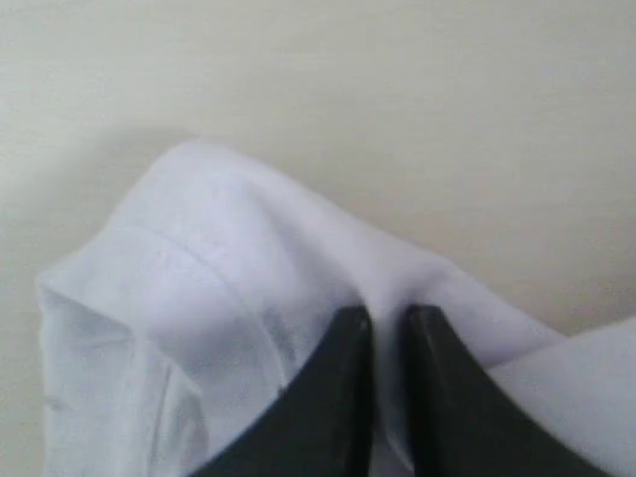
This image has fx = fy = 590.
fingertips → the white cloth seen at (186, 314):
0.042m
